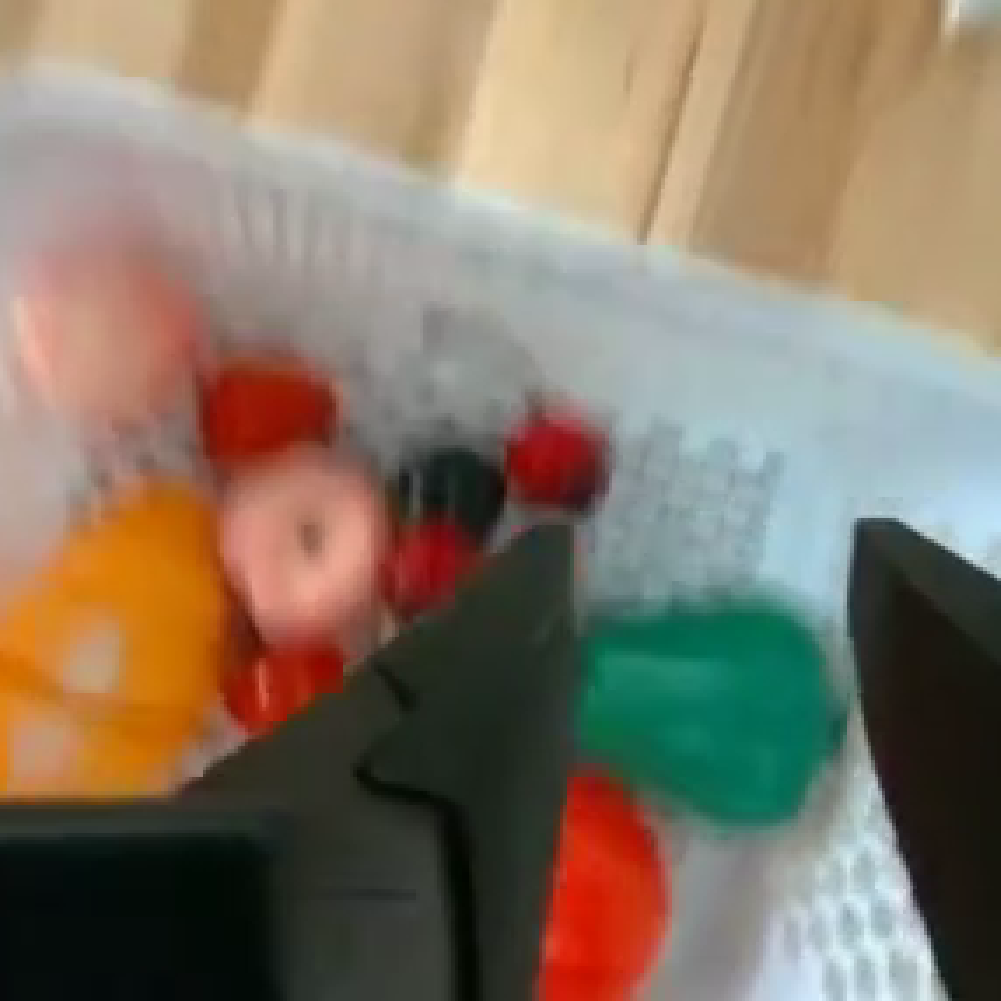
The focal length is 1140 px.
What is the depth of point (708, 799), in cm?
22.1
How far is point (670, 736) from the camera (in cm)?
21.9
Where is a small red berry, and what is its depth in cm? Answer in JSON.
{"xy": [558, 446], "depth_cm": 23.4}
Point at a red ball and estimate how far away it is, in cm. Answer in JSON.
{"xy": [439, 547], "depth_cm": 22.1}
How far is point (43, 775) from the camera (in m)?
0.196
